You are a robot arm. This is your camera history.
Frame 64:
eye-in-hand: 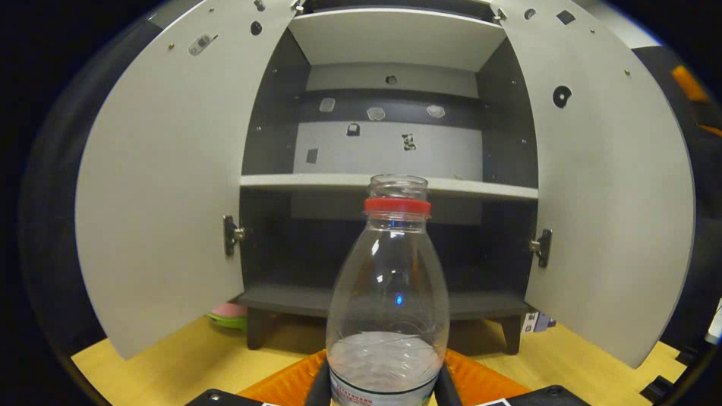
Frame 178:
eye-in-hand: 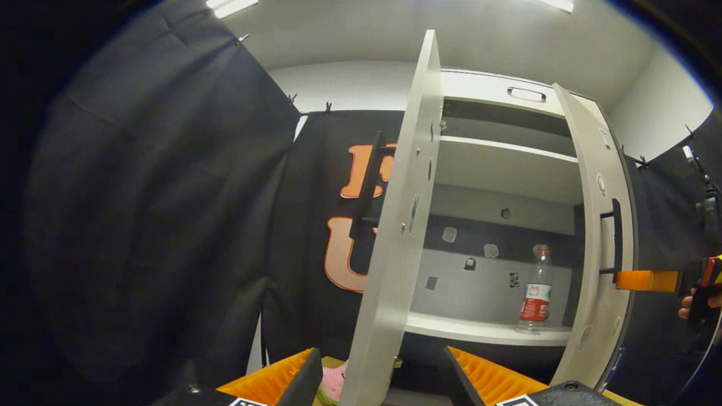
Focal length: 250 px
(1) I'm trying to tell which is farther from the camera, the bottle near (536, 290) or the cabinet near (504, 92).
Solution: cabinet
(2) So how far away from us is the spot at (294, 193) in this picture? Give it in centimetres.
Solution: 105.0
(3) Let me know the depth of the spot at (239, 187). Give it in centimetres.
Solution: 83.1
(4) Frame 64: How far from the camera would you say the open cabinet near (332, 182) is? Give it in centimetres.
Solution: 33.0
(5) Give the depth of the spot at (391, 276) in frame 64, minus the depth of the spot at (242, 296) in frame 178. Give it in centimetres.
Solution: -68.6
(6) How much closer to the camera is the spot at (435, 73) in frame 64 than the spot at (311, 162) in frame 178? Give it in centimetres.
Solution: 52.3
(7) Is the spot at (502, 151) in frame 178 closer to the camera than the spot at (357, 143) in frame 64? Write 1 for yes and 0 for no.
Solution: 1
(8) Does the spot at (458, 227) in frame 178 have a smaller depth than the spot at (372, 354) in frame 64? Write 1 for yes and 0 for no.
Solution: 0
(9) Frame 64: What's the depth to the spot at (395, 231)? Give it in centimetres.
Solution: 9.8
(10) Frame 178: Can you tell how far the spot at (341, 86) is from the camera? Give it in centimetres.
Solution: 195.9
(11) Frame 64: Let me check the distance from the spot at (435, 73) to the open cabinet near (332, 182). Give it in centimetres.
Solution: 53.7
